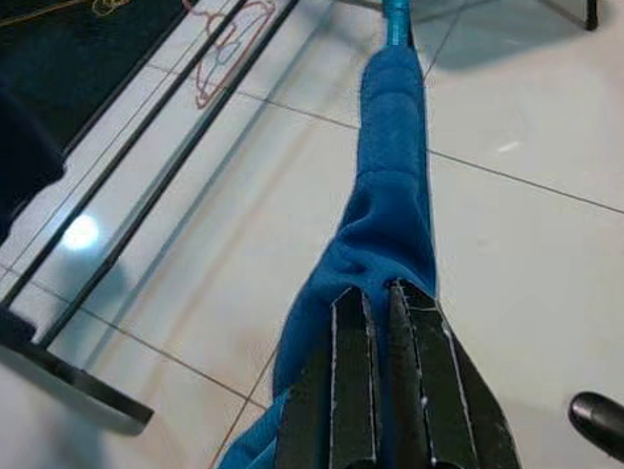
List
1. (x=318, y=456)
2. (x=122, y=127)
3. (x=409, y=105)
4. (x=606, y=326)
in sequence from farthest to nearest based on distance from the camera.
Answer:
(x=122, y=127) → (x=606, y=326) → (x=409, y=105) → (x=318, y=456)

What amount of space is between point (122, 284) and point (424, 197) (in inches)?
35.55

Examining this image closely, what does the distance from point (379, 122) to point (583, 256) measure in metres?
0.856

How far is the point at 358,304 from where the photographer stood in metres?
0.094

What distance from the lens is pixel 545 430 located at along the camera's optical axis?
0.750 meters

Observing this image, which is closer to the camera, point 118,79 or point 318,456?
point 318,456

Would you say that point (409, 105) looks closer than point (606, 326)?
Yes

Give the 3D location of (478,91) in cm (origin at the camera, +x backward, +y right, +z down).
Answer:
(-105.4, 33.2, -28.5)

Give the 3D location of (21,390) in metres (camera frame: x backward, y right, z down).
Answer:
(-0.891, -0.474, 0.254)

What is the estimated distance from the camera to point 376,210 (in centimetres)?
12.1

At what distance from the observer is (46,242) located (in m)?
1.025

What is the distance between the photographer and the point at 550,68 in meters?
1.072

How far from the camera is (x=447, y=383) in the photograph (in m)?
0.076

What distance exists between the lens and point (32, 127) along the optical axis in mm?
682

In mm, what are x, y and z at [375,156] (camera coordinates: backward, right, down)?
(-130, 16, -19)

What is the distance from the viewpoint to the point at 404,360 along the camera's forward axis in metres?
0.082

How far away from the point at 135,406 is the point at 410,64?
2.511ft

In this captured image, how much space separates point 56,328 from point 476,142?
2.561 feet

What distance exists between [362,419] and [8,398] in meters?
0.988

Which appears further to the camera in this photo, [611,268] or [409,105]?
[611,268]

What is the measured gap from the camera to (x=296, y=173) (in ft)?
3.273

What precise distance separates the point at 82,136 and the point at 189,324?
495 millimetres

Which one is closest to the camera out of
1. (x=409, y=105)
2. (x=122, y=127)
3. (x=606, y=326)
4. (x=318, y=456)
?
(x=318, y=456)
